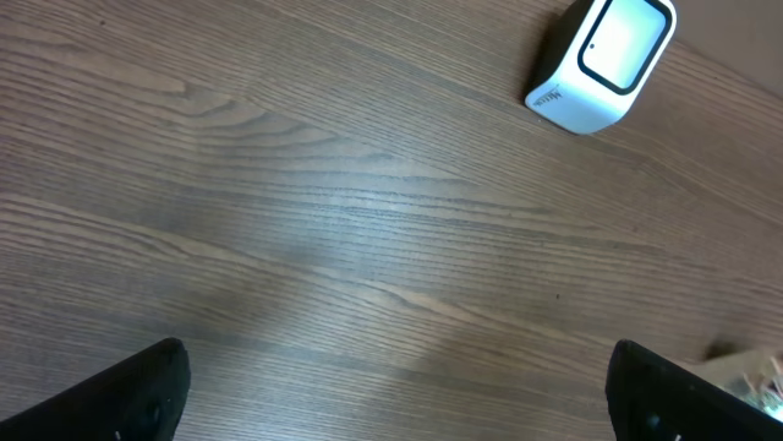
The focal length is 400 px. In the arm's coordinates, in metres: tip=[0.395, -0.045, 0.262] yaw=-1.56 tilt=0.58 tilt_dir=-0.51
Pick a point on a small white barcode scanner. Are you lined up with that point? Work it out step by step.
Small white barcode scanner: pixel (609, 36)
Where the gripper would land: (298, 268)
Gap right in the picture ≈ 0.268 m
Gap up in the picture ≈ 0.217 m
Picture right, in the arm's axes = (cos(yaw), sin(yaw)) = (cos(-1.56), sin(-1.56)) = (0.011, -1.000)
Picture up, in the arm's axes = (-sin(yaw), cos(yaw)) = (1.000, 0.011)
Move = gap right · picture right + gap up · picture up = 0.268 · (0.011, -1.000) + 0.217 · (1.000, 0.011) = (0.220, -0.266) m
Goal = tip + move = (0.395, -0.045) + (0.220, -0.266) = (0.615, -0.311) m
Distance to move = √(0.220² + (-0.266)²) = 0.345 m
Lined up (within 0.02 m)? 0.345 ≥ 0.02, so no
